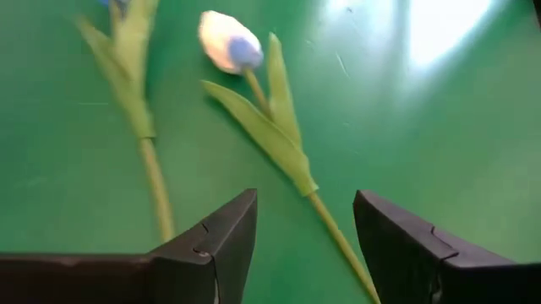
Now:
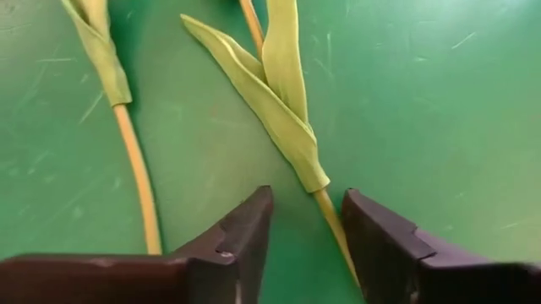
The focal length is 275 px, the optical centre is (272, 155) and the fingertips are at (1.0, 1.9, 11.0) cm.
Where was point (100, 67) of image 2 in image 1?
[132, 111]
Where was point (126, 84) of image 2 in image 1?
[153, 124]
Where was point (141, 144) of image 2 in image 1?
[161, 167]
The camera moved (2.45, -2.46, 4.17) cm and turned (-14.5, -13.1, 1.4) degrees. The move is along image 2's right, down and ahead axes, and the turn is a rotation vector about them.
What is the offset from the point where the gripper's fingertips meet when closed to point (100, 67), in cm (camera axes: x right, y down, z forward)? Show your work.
Same point in image 1: (132, 111)
Lens distortion: small
Without the rotation = (132, 111) rotated by (14.5, 13.1, -1.4) degrees = (196, 45)
Parallax in x = 196 - 100 = 96 px
Pixels from centre = 196 - 272 = -76 px
Depth = (focal length × move right - pixels from centre × move ahead) / parallax = (275 × 2.45 - (-76) × 4.17) / 96 = (673.75 - (-316.92)) / 96 = 990.67 / 96 = 10.3 cm
Right of the camera ≈ -6.6 cm
Down from the camera ≈ -3.3 cm
Offset = (right, down, depth) - fingertips = (-6.6, -3.3, 10.3) - (1.0, 1.9, 11.0) = (-7.6, -5.2, -0.7) cm
Would the fingertips close on that exact spot? no
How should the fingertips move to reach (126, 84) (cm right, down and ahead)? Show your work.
Same point in image 1: (153, 124)
Lens distortion: small
Without the rotation = (153, 124) rotated by (14.5, 13.1, -1.4) degrees = (216, 57)
Parallax in x = 216 - 126 = 90 px
Pixels from centre = 216 - 272 = -56 px
Depth = (focal length × move right - pixels from centre × move ahead) / parallax = (275 × 2.45 - (-56) × 4.17) / 90 = (673.75 - (-233.52)) / 90 = 907.27 / 90 = 10.1 cm
Right of the camera = (x - centre x) × depth / focal length = (126 - 272) × 10.1 / 275 = -5.4 cm
Down from the camera = (y - centre y) × depth / focal length = (84 - 155) × 10.1 / 275 = -2.6 cm
Offset = (right, down, depth) - fingertips = (-5.4, -2.6, 10.1) - (1.0, 1.9, 11.0) = (-6.4, -4.5, -0.9) cm
Would the fingertips close on that exact spot? no
